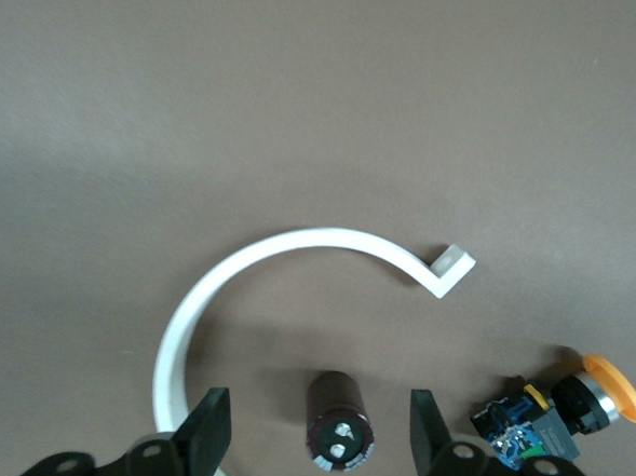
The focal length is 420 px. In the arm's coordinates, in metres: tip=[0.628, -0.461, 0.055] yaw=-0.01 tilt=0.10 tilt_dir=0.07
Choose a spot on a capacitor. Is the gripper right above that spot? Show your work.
Capacitor: at (339, 422)
Spot straight below the gripper: (317, 401)
Error right in the image ≈ 0.008 m
Error up in the image ≈ -0.005 m
Image right, in the arm's axes = (cos(yaw), sin(yaw)) = (cos(-0.01), sin(-0.01)) = (1.000, -0.010)
Image up, in the arm's axes = (-sin(yaw), cos(yaw)) = (0.010, 1.000)
Move = error right × image right + error up × image up = 0.008 × (1.000, -0.010) + (-0.005) × (0.010, 1.000) = (0.008, -0.005) m
New position = tip + move = (0.628, -0.461) + (0.008, -0.005) = (0.636, -0.466) m
Length of the move = √(0.008² + (-0.005)²) = 0.009 m
Lined up (within 0.02 m)? 0.009 < 0.02, so yes
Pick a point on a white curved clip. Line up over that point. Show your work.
White curved clip: at (271, 254)
Spot straight below the gripper: (317, 401)
Error right in the image ≈ -0.020 m
Error up in the image ≈ 0.065 m
Image right, in the arm's axes = (cos(yaw), sin(yaw)) = (cos(-0.01), sin(-0.01)) = (1.000, -0.010)
Image up, in the arm's axes = (-sin(yaw), cos(yaw)) = (0.010, 1.000)
Move = error right × image right + error up × image up = -0.020 × (1.000, -0.010) + 0.065 × (0.010, 1.000) = (-0.019, 0.065) m
New position = tip + move = (0.628, -0.461) + (-0.019, 0.065) = (0.609, -0.396) m
Length of the move = √((-0.019)² + 0.065²) = 0.068 m
Already lined up (within 0.02 m)? 0.068 ≥ 0.02, so no
